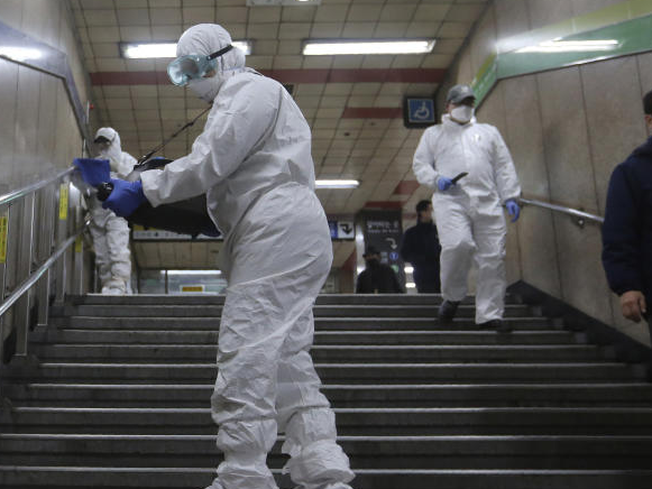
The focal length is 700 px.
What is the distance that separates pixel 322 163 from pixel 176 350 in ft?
34.1

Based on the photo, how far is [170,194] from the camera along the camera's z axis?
217 centimetres

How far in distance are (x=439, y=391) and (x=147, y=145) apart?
991 cm

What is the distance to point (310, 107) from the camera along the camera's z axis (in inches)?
428

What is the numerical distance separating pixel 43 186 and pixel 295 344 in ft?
8.94

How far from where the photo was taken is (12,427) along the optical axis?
305 cm

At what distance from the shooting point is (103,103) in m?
10.4

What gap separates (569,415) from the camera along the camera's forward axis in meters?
3.36

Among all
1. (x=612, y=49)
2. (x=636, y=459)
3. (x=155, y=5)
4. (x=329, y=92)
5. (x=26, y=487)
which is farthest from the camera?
(x=329, y=92)

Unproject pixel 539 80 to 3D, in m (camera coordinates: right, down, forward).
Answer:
(1.82, -1.41, 6.25)

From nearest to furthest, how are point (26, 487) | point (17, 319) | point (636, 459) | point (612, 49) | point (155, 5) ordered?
point (26, 487) < point (636, 459) < point (17, 319) < point (612, 49) < point (155, 5)

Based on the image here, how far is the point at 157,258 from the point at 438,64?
13576mm

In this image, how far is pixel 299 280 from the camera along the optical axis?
219cm

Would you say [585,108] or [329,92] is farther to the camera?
[329,92]

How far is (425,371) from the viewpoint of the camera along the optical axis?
12.6 ft

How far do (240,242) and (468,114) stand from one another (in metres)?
3.37

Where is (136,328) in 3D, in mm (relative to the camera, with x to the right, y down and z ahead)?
(-1237, 545, 4500)

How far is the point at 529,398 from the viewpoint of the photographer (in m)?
3.59

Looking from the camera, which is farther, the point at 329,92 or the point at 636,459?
the point at 329,92

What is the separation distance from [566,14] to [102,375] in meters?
4.59

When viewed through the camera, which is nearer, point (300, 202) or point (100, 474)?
point (300, 202)

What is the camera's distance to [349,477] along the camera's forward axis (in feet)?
6.80

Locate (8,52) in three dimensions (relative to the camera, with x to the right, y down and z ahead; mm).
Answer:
(-2148, -1305, 4564)
